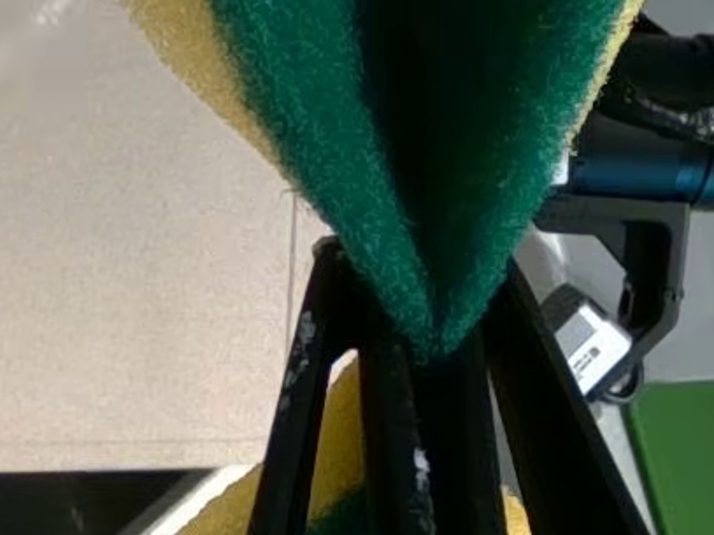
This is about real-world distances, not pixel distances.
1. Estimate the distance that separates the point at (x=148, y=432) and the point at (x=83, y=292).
approx. 4.8 centimetres
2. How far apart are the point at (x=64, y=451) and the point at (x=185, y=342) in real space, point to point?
approx. 5.0 centimetres
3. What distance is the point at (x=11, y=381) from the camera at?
approx. 34.1 centimetres
